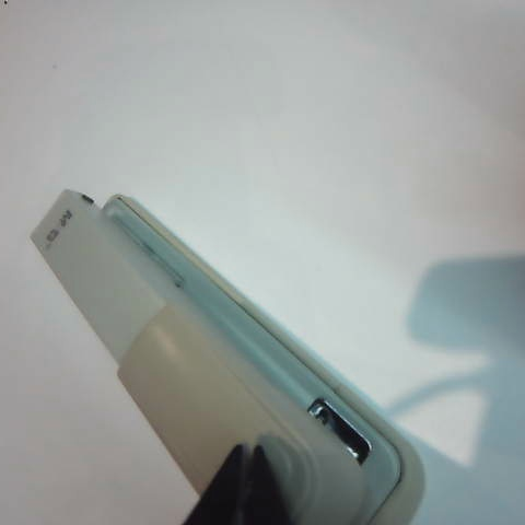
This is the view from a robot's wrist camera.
the stapler at pixel <235, 383> from gripper fingertips: 0.9 inches
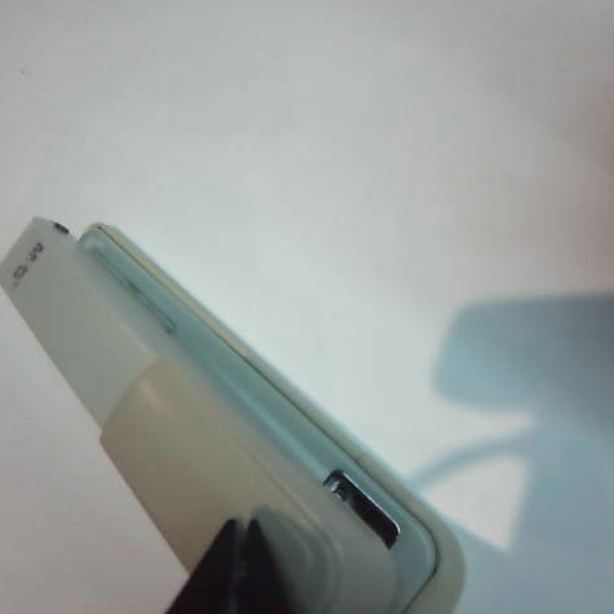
the stapler at pixel <177, 424> from gripper fingertips: 1.4 inches
